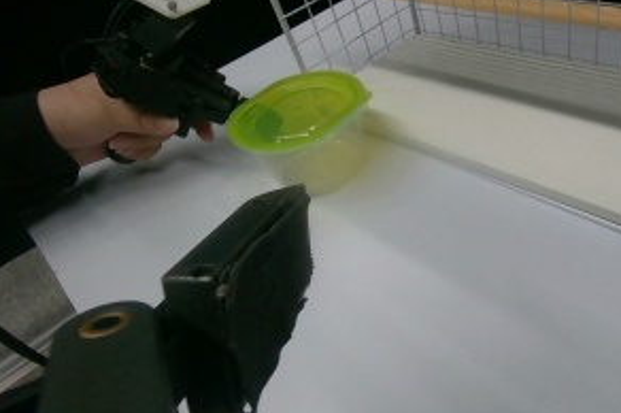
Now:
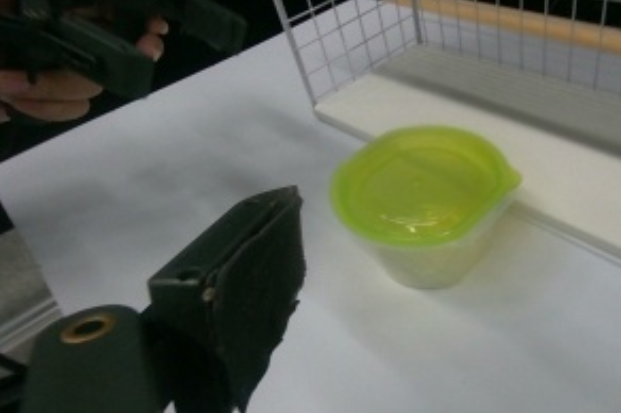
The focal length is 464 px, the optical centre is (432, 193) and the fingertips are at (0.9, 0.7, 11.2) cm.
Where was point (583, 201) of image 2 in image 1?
[585, 173]
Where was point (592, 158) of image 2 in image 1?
[594, 132]
